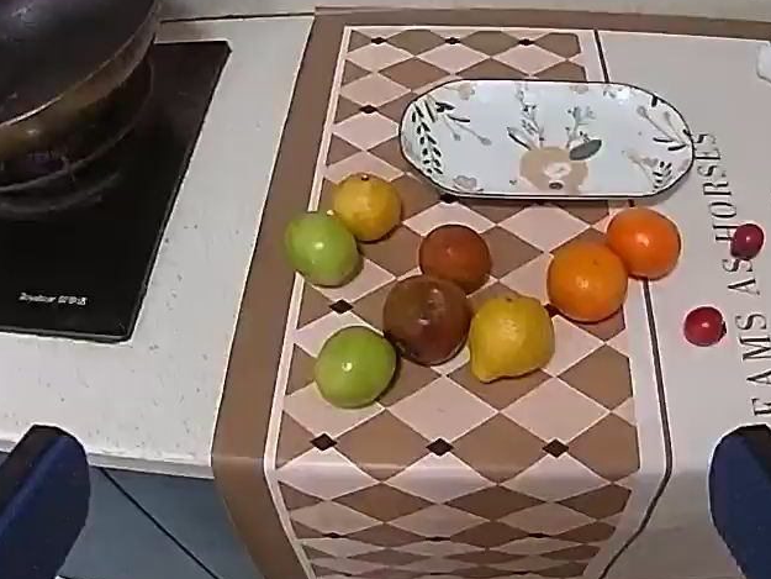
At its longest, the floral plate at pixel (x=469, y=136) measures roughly 0.277 m.
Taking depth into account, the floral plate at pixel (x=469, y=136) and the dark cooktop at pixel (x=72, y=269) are 0.388 m apart.
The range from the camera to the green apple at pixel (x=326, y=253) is 0.584 m.
